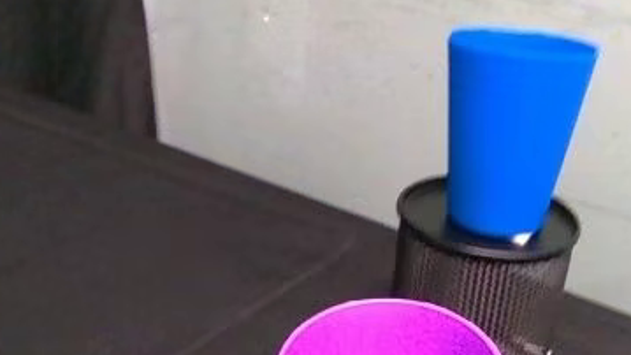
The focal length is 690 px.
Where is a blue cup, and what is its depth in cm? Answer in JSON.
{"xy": [517, 81], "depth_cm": 27.1}
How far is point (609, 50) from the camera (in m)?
0.651
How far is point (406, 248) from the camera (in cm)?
31.6
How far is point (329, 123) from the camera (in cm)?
89.2
